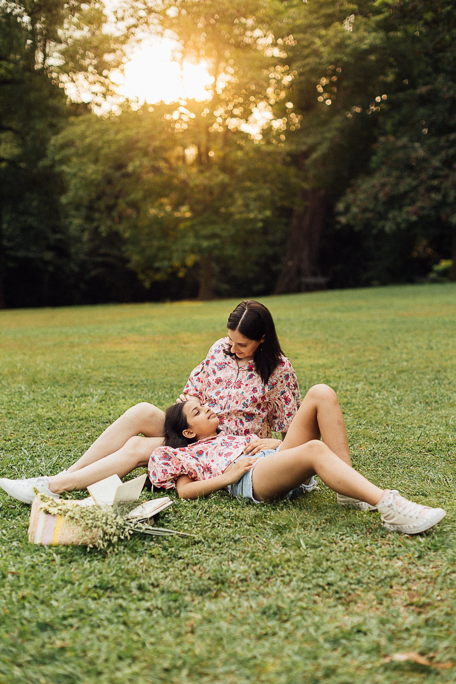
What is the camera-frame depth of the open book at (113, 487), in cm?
280.9
